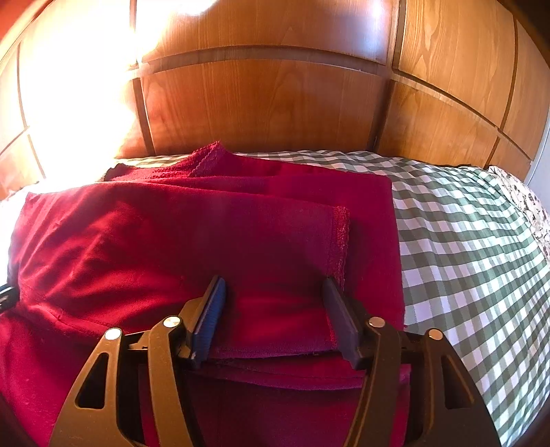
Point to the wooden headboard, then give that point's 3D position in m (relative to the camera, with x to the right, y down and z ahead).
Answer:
(261,103), at (-0.019, -0.184, 0.273)

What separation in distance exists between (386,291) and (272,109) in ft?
0.932

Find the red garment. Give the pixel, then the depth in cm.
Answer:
(193, 241), 12.0 cm

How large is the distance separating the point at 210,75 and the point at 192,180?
20.0 cm

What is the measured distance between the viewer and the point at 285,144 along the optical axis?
0.323 metres

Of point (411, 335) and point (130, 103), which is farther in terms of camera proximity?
point (130, 103)

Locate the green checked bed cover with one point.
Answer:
(464,248)

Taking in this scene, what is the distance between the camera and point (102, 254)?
108mm

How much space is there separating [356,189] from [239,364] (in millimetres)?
145

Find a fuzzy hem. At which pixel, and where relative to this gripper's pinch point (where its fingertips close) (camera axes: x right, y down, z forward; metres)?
(340, 241), offset (0.037, -0.030, -0.011)

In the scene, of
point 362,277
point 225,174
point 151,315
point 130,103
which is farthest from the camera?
point 130,103

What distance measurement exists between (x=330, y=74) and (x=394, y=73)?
112 millimetres

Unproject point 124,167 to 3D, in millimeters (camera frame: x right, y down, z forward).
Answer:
(-189, -77, 211)

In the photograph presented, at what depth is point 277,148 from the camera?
32.8 cm

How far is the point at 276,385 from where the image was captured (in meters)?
0.079

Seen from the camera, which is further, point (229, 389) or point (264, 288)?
point (264, 288)

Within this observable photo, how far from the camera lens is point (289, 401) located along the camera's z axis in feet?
0.252

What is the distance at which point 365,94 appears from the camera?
0.261m

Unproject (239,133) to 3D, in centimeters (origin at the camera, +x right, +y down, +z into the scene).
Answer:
(-5.5, -14.9, 30.7)

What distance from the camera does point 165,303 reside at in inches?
3.88

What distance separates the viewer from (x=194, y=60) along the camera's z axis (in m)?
0.214
